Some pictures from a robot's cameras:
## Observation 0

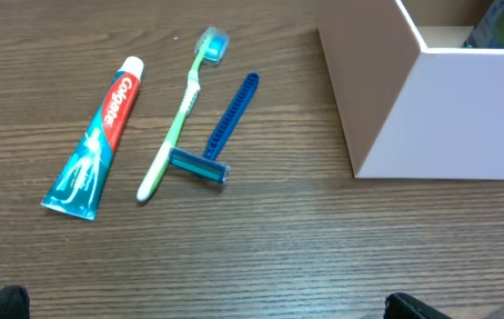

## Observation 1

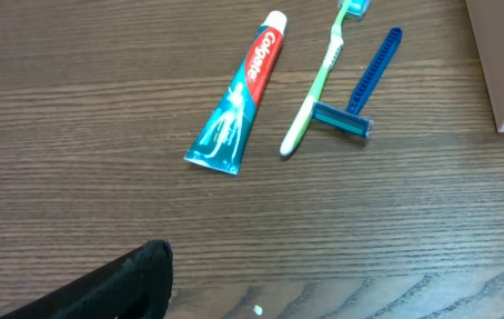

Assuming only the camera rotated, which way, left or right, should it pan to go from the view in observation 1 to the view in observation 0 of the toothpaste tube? Right
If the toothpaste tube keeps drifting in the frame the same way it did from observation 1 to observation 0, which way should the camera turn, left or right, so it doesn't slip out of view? Left
